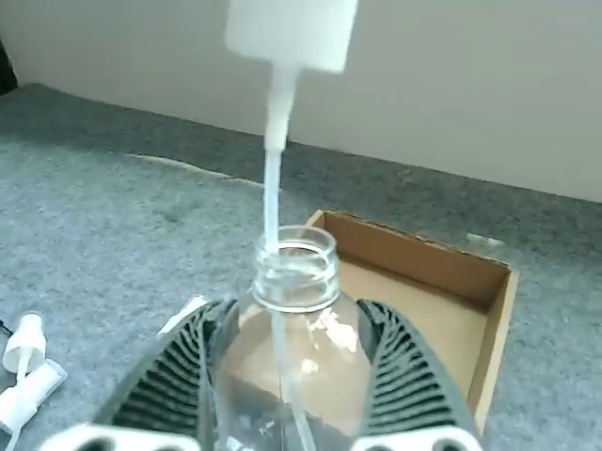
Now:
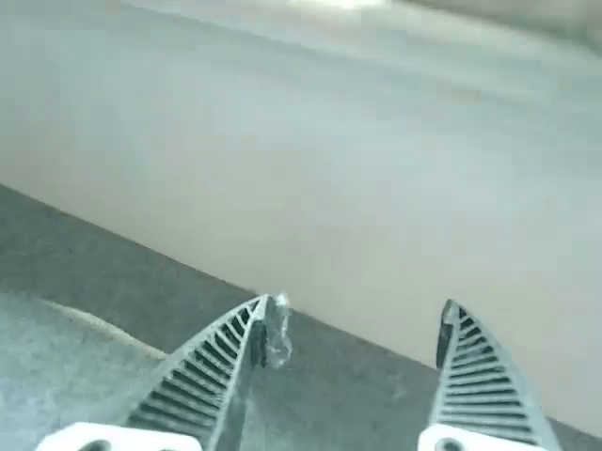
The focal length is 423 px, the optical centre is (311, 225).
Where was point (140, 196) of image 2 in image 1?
[190, 72]
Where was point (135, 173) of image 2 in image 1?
[185, 50]
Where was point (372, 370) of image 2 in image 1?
[387, 174]
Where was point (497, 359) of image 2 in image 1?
on the gripper
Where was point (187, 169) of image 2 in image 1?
[226, 33]
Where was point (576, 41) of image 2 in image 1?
out of view
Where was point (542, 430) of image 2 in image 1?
on the gripper
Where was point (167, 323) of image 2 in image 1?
[224, 160]
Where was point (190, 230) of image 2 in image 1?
[232, 94]
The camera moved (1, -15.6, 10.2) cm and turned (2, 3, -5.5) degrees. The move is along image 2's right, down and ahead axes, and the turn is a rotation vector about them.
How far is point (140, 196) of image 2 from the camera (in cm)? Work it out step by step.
In image 1: (190, 72)
Lens distortion: small
Without the rotation = (190, 72) rotated by (-2, -3, 5.5) degrees = (182, 74)
Shift in y = 74 − 196 = -122 px
Pixels from centre = 74 − 225 = -151 px
Depth = (focal length × move down − pixels from centre × move ahead) ÷ shift = (423 × (-15.6) − (-151) × 10.2) ÷ (-122) = (-6598.8 − (-1540.2)) ÷ (-122) = -5058.6 ÷ (-122) = 41.5 cm
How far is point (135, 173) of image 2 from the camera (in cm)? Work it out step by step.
In image 1: (185, 50)
Lens distortion: small
Without the rotation = (185, 50) rotated by (-2, -3, 5.5) degrees = (179, 52)
Shift in y = 52 − 173 = -121 px
Pixels from centre = 52 − 225 = -173 px
Depth = (focal length × move down − pixels from centre × move ahead) ÷ shift = (423 × (-15.6) − (-173) × 10.2) ÷ (-121) = (-6598.8 − (-1764.6)) ÷ (-121) = -4834.2 ÷ (-121) = 40.0 cm
